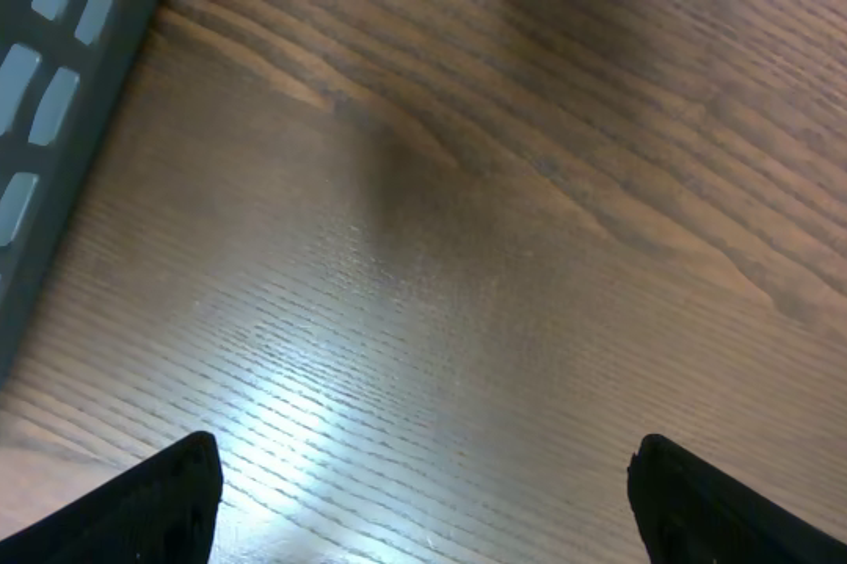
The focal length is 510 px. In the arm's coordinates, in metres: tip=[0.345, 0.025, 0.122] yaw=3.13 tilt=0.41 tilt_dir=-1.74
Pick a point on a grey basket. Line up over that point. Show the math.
Grey basket: at (27, 60)
Where the gripper would land: (399, 341)
Offset right in the picture ~ -0.107 m
Offset up in the picture ~ 0.092 m
Picture right, in the arm's axes = (cos(yaw), sin(yaw)) = (cos(3.13), sin(3.13)) = (-1.000, 0.012)
Picture up, in the arm's axes = (-sin(yaw), cos(yaw)) = (-0.012, -1.000)
Move = offset right * picture right + offset up * picture up = -0.107 * (-1.000, 0.012) + 0.092 * (-0.012, -1.000) = (0.106, -0.093) m
New position = tip + move = (0.345, 0.025) + (0.106, -0.093) = (0.451, -0.068) m
Length of the move = sqrt(0.106**2 + (-0.093)**2) = 0.141 m
Lined up to begin with (within 0.02 m)? 0.141 >= 0.02, so no
